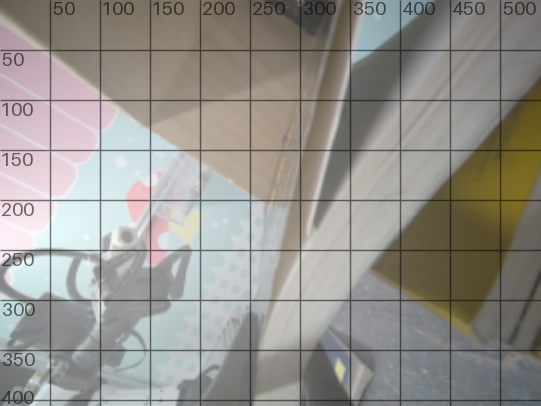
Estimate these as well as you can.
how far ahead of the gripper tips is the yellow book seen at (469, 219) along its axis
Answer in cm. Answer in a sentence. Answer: In the gripper's forward direction, the gap from the tips to the yellow book seen at (469, 219) measures 1.7 cm.
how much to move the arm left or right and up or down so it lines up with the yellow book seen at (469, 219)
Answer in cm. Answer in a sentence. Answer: To line the gripper up with the yellow book seen at (469, 219), it should move 8.0 cm right and 3.7 cm up.
